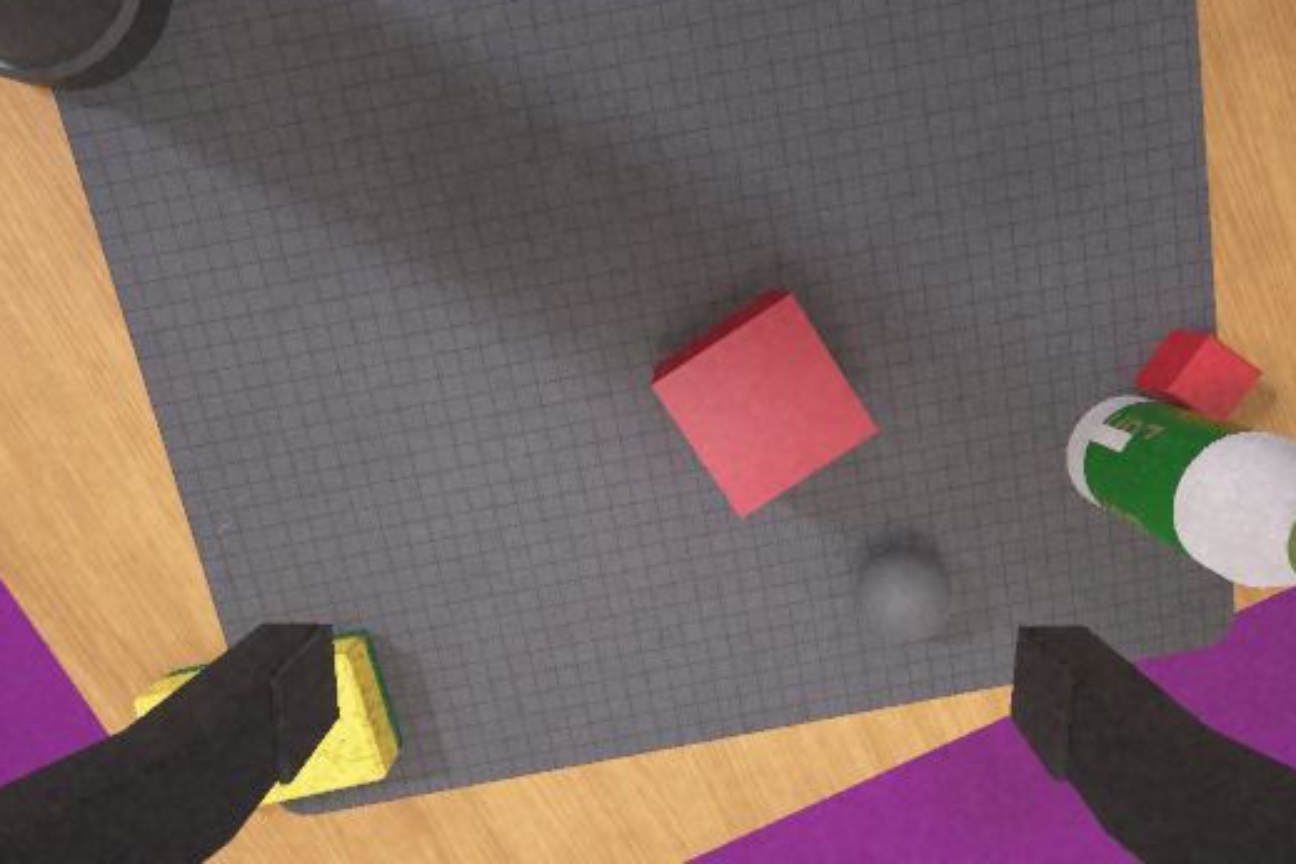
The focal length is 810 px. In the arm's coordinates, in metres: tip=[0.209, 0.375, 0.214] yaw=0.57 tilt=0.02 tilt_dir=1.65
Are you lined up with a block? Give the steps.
Block: pixel (1197, 375)
Spot straight below the gripper: (677, 405)
Gap right in the picture ≈ 0.205 m
Gap up in the picture ≈ 0.017 m
Picture right, in the arm's axes = (cos(yaw), sin(yaw)) = (cos(0.57), sin(0.57)) = (0.842, 0.540)
Picture up, in the arm's axes = (-sin(yaw), cos(yaw)) = (-0.540, 0.842)
Move = gap right * picture right + gap up * picture up = 0.205 * (0.842, 0.540) + 0.017 * (-0.540, 0.842) = (0.163, 0.125) m
Target = tip + move = (0.209, 0.375) + (0.163, 0.125) = (0.372, 0.500) m
Length of the move = sqrt(0.163^2 + 0.125^2) = 0.205 m
Lined up (within 0.02 m)? 0.205 >= 0.02, so no
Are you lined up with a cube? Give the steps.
Cube: pixel (762, 400)
Spot straight below the gripper: (677, 405)
Gap right in the picture ≈ 0.030 m
Gap up in the picture ≈ 0.012 m
Picture right, in the arm's axes = (cos(yaw), sin(yaw)) = (cos(0.57), sin(0.57)) = (0.842, 0.540)
Picture up, in the arm's axes = (-sin(yaw), cos(yaw)) = (-0.540, 0.842)
Move = gap right * picture right + gap up * picture up = 0.030 * (0.842, 0.540) + 0.012 * (-0.540, 0.842) = (0.019, 0.026) m
Target = tip + move = (0.209, 0.375) + (0.019, 0.026) = (0.228, 0.401) m
Length of the move = sqrt(0.019^2 + 0.026^2) = 0.032 m
Lined up (within 0.02 m)? 0.032 >= 0.02, so no
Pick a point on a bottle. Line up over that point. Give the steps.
Bottle: pixel (1244, 500)
Spot straight below the gripper: (677, 405)
Gap right in the picture ≈ 0.176 m
Gap up in the picture ≈ -0.012 m
Picture right, in the arm's axes = (cos(yaw), sin(yaw)) = (cos(0.57), sin(0.57)) = (0.842, 0.540)
Picture up, in the arm's axes = (-sin(yaw), cos(yaw)) = (-0.540, 0.842)
Move = gap right * picture right + gap up * picture up = 0.176 * (0.842, 0.540) + (-0.012) * (-0.540, 0.842) = (0.155, 0.085) m
Target = tip + move = (0.209, 0.375) + (0.155, 0.085) = (0.364, 0.460) m
Length of the move = sqrt(0.155^2 + 0.085^2) = 0.177 m
Already lined up (within 0.02 m)? 0.177 >= 0.02, so no
